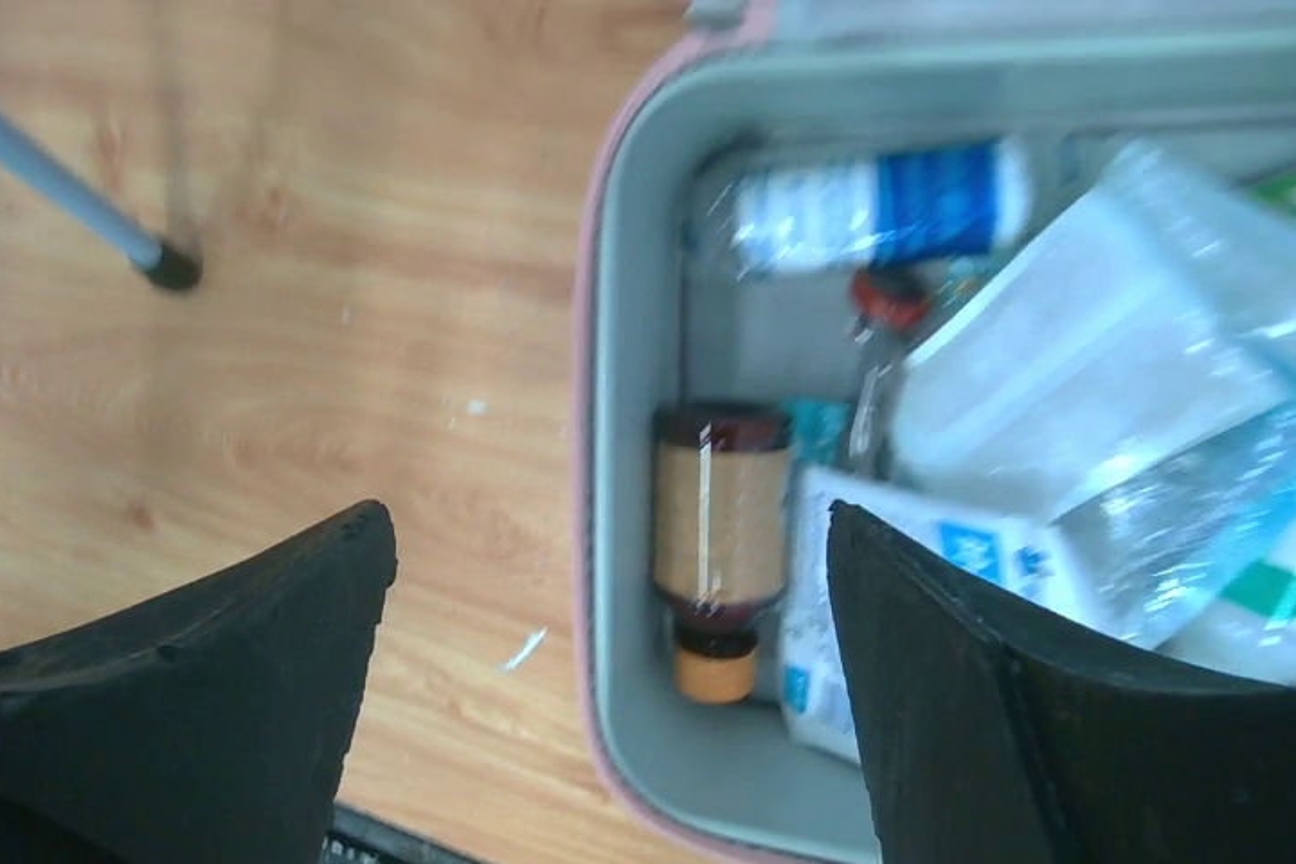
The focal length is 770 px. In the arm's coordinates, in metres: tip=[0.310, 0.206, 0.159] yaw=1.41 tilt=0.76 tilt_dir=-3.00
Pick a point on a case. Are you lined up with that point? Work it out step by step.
Case: pixel (1257, 81)
Where the gripper would land if lowered vertically: (698, 438)
Error right in the picture ~ 0.141 m
Error up in the picture ~ 0.095 m
Picture right, in the arm's axes = (cos(yaw), sin(yaw)) = (cos(1.41), sin(1.41)) = (0.160, 0.987)
Picture up, in the arm's axes = (-sin(yaw), cos(yaw)) = (-0.987, 0.160)
Move = error right * picture right + error up * picture up = 0.141 * (0.160, 0.987) + 0.095 * (-0.987, 0.160) = (-0.071, 0.154) m
Target = tip + move = (0.310, 0.206) + (-0.071, 0.154) = (0.239, 0.360) m
Length of the move = sqrt((-0.071)**2 + 0.154**2) = 0.170 m
Lined up (within 0.02 m)? 0.170 >= 0.02, so no
